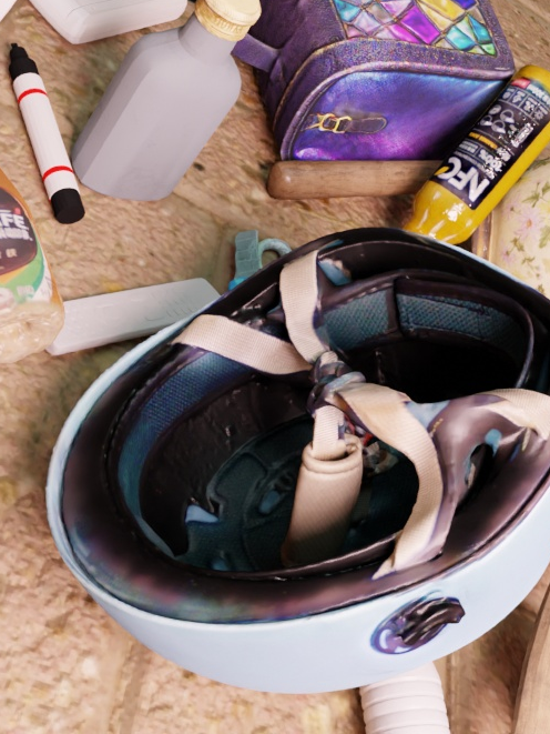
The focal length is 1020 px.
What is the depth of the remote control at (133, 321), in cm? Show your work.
Edges: (59, 331), (219, 295)
True span across the line of sight ≈ 9.8 cm
Span in pixels = √((219 - 59)² + (331 - 295)²) = 164 px
Distance from the camera = focal length · true span / span in pixels = 1020 · 9.8 / 164 = 61.0 cm
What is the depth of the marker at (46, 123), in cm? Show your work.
Edges: (11, 44), (74, 222)
True span across the line of sight ≈ 12.2 cm
Span in pixels = √((74 - 11)² + (222 - 44)²) = 189 px
Distance from the camera = focal length · true span / span in pixels = 1020 · 12.2 / 189 = 65.8 cm
